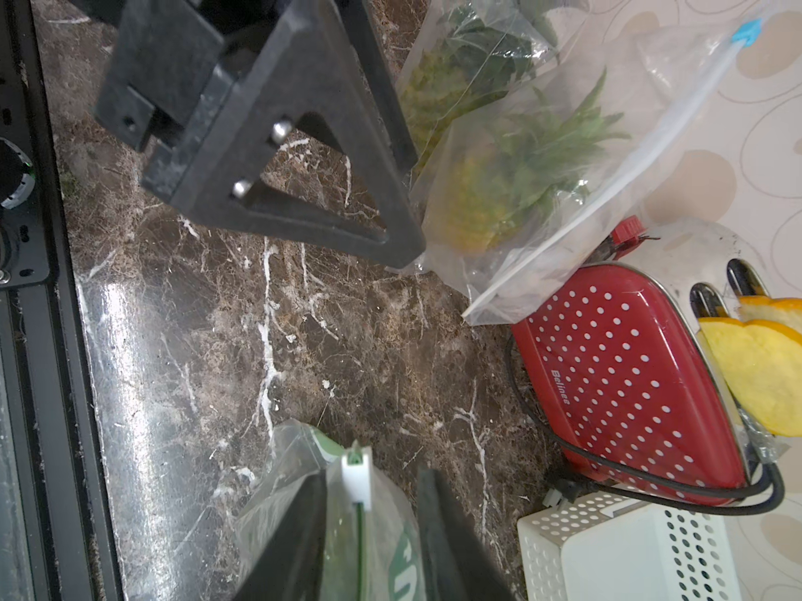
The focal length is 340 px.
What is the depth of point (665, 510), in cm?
47.8
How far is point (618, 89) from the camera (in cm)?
24.7
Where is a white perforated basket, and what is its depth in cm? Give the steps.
Position in the image: (612, 547)
Opposite edges: (521, 546), (729, 546)
Apparent size = 729 - 521 = 208 px
Real size ≈ 26.8 cm
Depth = focal length * real size / apparent size = 340 * 26.8 / 208 = 43.8 cm
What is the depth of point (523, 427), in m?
0.453
